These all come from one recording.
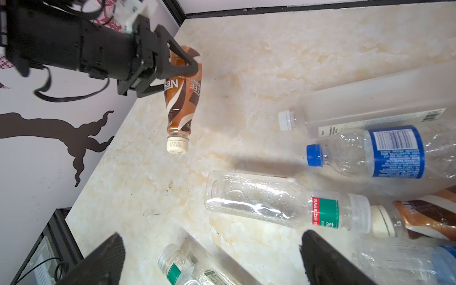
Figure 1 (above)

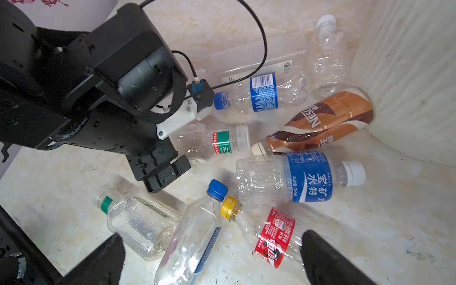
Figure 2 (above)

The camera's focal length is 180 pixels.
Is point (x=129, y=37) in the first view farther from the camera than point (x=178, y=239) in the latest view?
No

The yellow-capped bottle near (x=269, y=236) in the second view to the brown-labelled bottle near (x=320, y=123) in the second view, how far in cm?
15.6 centimeters

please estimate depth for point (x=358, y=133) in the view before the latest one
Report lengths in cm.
24.9 centimeters

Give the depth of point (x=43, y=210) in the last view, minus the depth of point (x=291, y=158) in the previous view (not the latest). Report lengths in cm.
6.9 centimeters

